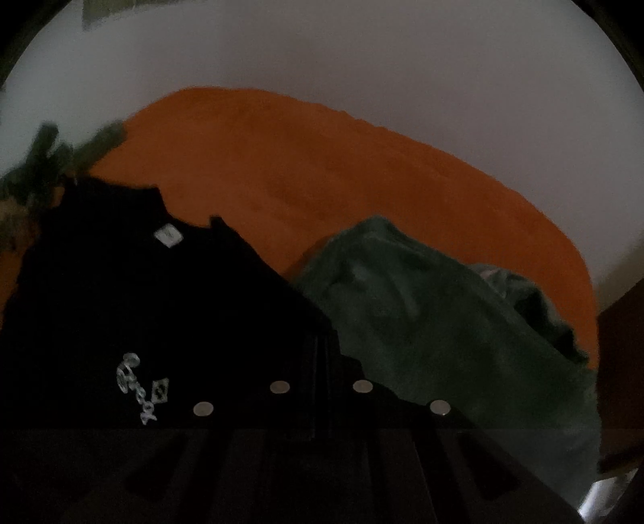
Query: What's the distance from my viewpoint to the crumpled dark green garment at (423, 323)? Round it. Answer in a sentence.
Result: The depth of the crumpled dark green garment at (423, 323) is 0.22 metres.
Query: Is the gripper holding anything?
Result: It doesn't appear to be holding anything, though the dark image makes it hard to tell whether it is touching the black garment.
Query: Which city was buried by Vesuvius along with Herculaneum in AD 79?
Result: Pompeii was buried along with Herculaneum.
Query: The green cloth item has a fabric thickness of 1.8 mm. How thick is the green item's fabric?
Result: The green item's fabric is 1.8 mm thick.
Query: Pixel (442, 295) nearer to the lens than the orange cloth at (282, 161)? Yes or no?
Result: yes
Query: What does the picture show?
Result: A dim view shows a black garment with pale lettering and a crumpled green cloth item lying on an orange fuzzy surface, with a dark gripper at the bottom and a pale wall behind.
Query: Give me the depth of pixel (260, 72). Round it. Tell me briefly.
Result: By my estimate, pixel (260, 72) is 0.63 metres from the camera.
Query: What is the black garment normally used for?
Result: It is normally worn as clothing on the upper body.
